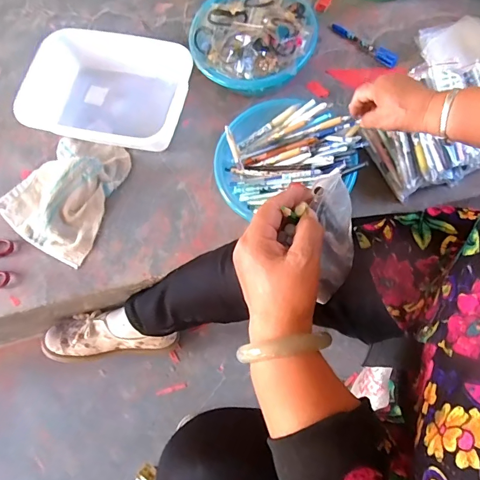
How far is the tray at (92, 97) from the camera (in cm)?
73.7
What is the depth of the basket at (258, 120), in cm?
67.6
